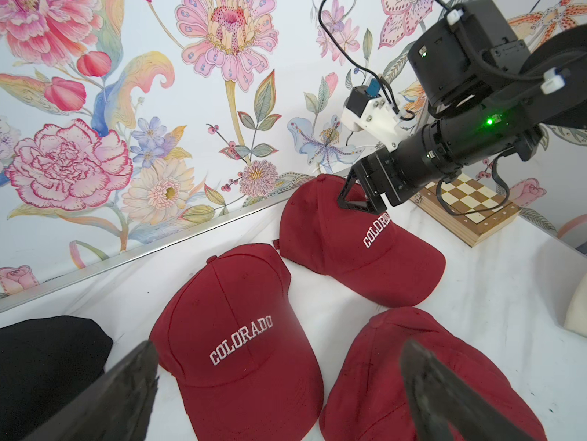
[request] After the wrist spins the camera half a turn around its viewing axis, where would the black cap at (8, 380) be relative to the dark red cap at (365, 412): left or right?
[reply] Right.
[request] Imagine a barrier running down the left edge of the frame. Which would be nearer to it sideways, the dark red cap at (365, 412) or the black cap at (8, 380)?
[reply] The black cap.
